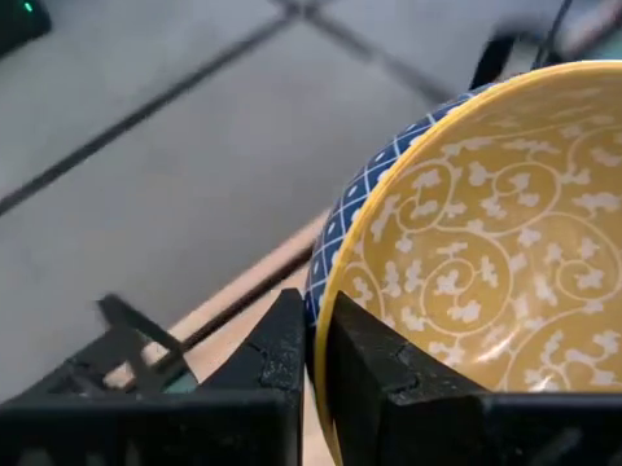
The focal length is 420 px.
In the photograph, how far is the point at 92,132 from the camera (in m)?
1.63

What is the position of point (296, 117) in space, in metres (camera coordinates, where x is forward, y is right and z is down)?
(1.586, -0.060, -0.437)

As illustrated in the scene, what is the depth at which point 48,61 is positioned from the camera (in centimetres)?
187.9

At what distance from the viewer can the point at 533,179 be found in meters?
0.13

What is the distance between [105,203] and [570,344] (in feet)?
5.13

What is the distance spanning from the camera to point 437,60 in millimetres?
1680

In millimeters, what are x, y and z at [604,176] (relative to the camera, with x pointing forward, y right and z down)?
(126, 83, -16)

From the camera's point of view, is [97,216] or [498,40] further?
[97,216]

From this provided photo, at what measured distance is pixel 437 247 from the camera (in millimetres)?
130

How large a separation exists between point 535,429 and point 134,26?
233.4 centimetres

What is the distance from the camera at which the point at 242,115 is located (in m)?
1.61

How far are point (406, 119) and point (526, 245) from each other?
1488 mm

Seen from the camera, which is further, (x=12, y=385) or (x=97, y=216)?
(x=97, y=216)

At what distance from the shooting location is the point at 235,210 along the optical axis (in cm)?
140.3

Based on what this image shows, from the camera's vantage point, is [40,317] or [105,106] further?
[105,106]

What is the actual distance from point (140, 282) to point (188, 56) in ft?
3.51

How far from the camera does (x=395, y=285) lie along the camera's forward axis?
0.414ft

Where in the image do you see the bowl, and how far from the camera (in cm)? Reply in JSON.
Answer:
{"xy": [504, 259], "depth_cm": 13.6}
